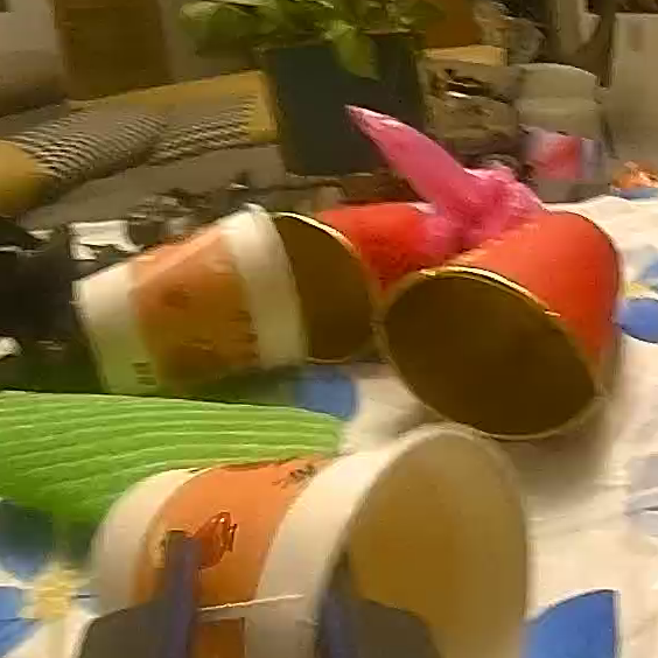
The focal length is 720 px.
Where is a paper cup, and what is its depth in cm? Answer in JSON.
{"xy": [202, 310], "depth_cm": 27.4}
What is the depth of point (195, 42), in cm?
70.2
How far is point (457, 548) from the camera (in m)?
0.135
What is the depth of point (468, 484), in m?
0.131
